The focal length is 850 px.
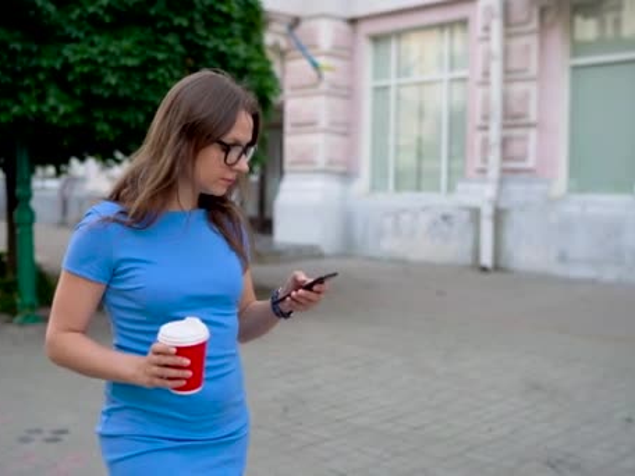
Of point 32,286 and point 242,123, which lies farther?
point 32,286

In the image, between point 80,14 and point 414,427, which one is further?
point 80,14

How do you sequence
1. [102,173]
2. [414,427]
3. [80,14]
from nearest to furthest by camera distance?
[414,427]
[80,14]
[102,173]

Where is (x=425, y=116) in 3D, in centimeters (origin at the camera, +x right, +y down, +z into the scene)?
(171, -193, 1342)

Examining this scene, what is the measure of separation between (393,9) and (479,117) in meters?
2.46

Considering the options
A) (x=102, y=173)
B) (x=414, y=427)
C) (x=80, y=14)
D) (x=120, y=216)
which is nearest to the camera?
(x=120, y=216)

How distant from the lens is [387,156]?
551 inches

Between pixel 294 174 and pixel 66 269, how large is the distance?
494 inches

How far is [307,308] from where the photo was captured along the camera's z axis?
2.31 metres

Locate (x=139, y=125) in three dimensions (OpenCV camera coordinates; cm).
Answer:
(-158, -100, 752)

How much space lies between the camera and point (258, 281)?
35.1 feet

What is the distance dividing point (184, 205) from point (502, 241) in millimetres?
10189

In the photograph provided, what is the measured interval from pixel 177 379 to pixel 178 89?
0.71 metres

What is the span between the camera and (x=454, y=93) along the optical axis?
511 inches

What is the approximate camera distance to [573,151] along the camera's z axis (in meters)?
11.5

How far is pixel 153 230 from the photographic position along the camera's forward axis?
2.02 m

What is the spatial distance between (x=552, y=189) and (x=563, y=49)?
6.25 feet

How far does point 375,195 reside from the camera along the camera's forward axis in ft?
45.9

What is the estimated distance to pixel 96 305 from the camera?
6.48ft

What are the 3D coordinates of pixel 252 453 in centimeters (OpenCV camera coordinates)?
(-34, 114, 446)

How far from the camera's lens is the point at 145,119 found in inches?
293

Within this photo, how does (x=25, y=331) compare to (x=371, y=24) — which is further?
(x=371, y=24)

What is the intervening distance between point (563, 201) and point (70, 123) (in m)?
6.86
